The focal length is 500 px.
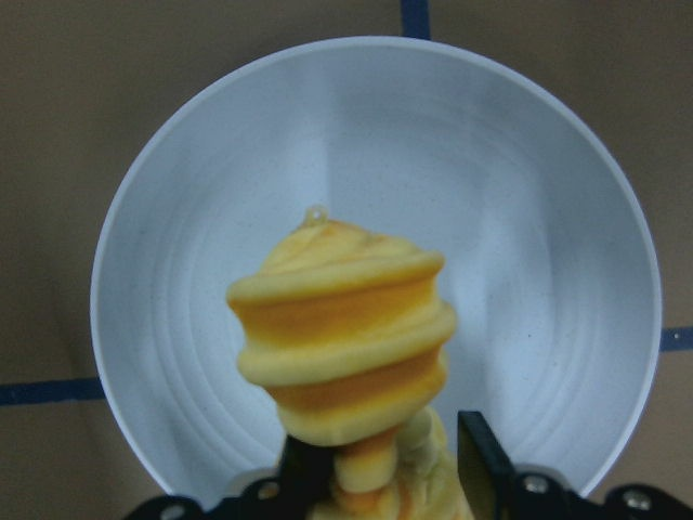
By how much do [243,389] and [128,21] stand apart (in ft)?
0.492

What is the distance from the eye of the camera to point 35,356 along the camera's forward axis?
0.217 meters

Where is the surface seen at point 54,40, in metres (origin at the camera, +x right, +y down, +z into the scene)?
(-0.112, -0.083, 0.190)

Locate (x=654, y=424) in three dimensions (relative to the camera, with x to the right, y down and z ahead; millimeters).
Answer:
(127, 68, 209)

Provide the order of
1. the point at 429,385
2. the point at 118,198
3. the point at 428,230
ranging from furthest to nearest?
1. the point at 428,230
2. the point at 118,198
3. the point at 429,385

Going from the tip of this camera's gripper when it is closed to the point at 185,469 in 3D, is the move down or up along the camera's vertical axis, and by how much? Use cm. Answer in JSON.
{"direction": "down", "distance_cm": 2.6}

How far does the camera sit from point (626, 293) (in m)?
0.175

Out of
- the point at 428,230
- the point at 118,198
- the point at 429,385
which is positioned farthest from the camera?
the point at 428,230

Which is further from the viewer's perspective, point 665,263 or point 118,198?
point 665,263

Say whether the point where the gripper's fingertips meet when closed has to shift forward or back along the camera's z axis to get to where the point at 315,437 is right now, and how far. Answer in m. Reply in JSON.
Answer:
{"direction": "back", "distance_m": 0.035}

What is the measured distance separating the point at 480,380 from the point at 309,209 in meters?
0.098

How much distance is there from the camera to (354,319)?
12.4cm

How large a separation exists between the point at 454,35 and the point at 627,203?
0.084 m

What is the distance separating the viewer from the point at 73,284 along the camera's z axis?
0.688ft

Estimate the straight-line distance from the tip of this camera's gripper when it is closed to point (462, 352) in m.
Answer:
0.059

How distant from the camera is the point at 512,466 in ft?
0.397

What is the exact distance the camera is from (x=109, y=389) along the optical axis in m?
0.188

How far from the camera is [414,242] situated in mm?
196

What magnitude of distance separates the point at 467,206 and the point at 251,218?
0.083 m

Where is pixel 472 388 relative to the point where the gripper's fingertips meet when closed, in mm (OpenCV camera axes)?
(39, -5, 46)

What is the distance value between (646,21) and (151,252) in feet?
0.653

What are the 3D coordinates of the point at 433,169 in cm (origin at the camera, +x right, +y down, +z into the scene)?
(3.2, -3.4, 18.9)

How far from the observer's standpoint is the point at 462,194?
7.51 inches

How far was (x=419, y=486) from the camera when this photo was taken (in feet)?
0.479

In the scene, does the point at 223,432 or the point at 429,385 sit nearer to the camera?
the point at 429,385
